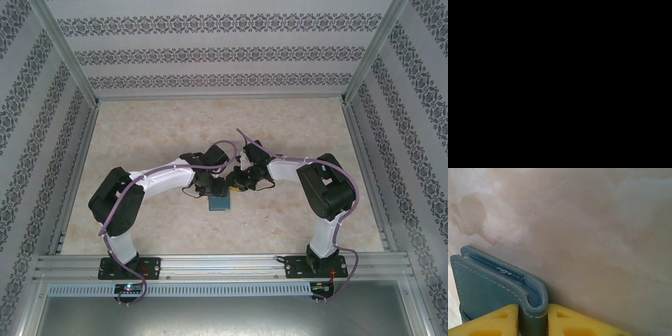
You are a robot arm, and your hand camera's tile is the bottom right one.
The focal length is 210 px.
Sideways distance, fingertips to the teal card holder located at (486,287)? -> Left by 2.4 cm
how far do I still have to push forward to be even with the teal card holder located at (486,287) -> 1.3 cm
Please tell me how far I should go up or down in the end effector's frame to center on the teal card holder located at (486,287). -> Up by 0.4 cm
